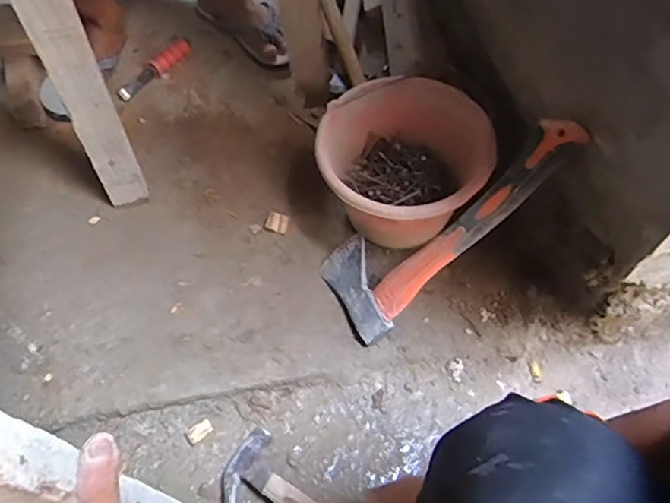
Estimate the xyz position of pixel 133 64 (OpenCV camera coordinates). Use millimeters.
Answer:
(-393, -365, 1095)

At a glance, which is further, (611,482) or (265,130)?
(265,130)

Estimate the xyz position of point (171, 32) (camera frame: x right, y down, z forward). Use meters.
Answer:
(-0.331, -0.444, 1.138)

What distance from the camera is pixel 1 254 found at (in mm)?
832

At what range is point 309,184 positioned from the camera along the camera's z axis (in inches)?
35.86

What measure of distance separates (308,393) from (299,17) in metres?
0.50

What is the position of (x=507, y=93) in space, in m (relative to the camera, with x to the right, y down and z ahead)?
(0.235, -0.216, 0.768)

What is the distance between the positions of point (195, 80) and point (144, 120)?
0.13 metres

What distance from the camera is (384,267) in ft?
2.79

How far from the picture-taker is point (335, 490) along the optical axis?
69.5 cm

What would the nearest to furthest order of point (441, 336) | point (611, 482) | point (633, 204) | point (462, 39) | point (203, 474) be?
point (611, 482)
point (633, 204)
point (203, 474)
point (441, 336)
point (462, 39)

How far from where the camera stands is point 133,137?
3.173 ft

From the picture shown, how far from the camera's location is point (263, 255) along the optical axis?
0.85 m

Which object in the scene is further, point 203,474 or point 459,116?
point 459,116

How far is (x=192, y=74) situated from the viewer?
3.452 feet

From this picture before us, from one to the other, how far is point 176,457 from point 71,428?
0.14 meters

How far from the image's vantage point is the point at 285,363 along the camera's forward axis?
75.7 centimetres

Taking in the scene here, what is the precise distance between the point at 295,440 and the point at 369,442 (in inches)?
3.83

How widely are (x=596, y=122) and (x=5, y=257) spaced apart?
0.81 meters

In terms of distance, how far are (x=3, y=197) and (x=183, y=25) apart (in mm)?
496

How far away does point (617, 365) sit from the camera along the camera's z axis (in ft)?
2.57

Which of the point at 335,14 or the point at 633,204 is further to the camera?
the point at 335,14

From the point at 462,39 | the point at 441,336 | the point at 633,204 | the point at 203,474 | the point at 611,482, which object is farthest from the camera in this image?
the point at 462,39
